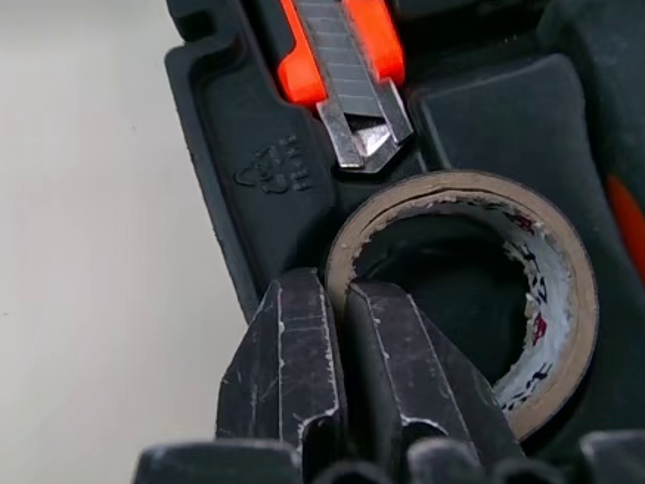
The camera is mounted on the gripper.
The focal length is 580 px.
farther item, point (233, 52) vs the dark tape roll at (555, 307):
point (233, 52)
